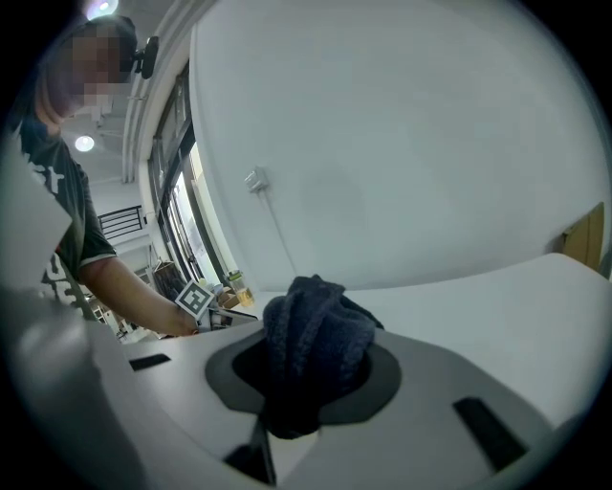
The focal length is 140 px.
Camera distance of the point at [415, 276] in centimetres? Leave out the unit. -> 39.1
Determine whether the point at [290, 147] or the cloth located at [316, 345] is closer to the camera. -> cloth located at [316, 345]
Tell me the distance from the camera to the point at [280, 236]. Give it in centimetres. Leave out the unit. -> 60.6
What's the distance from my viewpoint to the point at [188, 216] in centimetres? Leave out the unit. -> 157.4
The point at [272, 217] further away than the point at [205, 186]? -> No
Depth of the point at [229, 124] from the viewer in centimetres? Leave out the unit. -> 56.1
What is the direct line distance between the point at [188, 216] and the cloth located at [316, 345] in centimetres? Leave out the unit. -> 223.4
